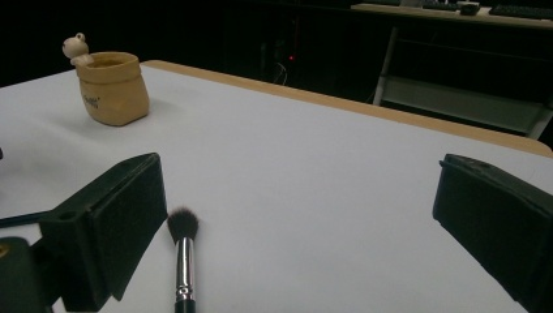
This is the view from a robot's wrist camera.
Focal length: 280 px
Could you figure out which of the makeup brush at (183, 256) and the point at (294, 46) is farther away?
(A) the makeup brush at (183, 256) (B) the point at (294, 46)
(B)
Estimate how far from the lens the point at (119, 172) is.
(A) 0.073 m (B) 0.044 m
(A)
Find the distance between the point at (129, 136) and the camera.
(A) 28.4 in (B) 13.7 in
(B)
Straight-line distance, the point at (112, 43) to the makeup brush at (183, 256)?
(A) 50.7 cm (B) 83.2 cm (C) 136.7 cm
(C)
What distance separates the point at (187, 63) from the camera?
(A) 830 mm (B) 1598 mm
(B)
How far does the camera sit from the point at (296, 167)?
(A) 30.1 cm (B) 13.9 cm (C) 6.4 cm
(A)
